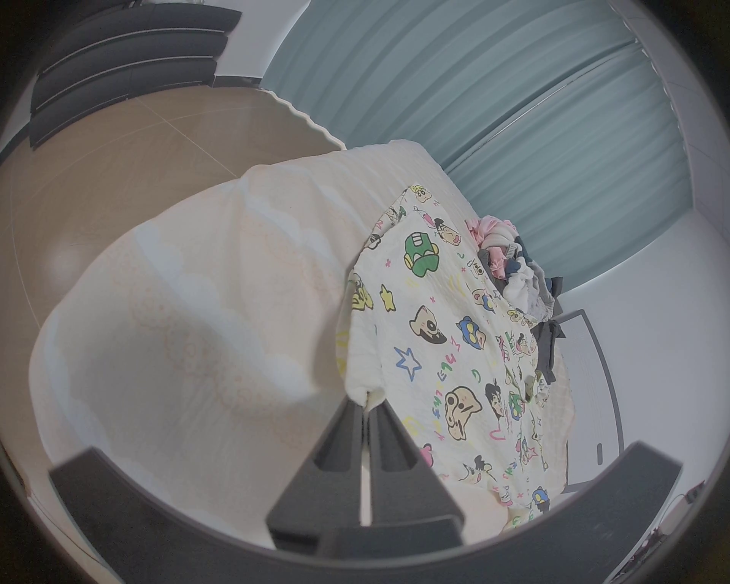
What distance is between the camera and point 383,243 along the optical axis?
16.9 centimetres

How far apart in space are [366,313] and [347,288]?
0.071 ft

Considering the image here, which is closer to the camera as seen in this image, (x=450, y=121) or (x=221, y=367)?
(x=221, y=367)

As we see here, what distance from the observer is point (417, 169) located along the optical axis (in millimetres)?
533

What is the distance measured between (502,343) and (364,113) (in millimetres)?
1620

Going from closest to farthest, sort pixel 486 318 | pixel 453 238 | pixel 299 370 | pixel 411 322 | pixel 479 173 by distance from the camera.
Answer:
1. pixel 299 370
2. pixel 411 322
3. pixel 486 318
4. pixel 453 238
5. pixel 479 173

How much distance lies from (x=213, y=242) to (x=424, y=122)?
5.100 feet

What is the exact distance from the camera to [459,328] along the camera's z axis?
0.198 metres

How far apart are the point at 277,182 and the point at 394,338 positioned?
0.158 meters

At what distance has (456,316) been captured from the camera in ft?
0.678

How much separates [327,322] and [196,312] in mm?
66

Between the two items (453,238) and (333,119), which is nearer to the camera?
(453,238)

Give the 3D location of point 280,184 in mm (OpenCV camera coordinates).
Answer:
(-72, -92, 148)

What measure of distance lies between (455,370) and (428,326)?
4.9 centimetres

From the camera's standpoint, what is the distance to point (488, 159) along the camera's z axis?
105.6 cm

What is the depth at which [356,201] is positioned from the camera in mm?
206

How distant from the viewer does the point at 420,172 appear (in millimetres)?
541

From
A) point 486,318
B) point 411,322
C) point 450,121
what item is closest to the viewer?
point 411,322

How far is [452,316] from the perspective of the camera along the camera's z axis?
201 mm

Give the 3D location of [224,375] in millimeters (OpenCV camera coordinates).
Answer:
(-57, 34, 67)

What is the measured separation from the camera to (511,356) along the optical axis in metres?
0.303

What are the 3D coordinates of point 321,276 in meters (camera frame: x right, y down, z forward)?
(-0.027, -0.010, 0.123)

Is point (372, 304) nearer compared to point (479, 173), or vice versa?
point (372, 304)
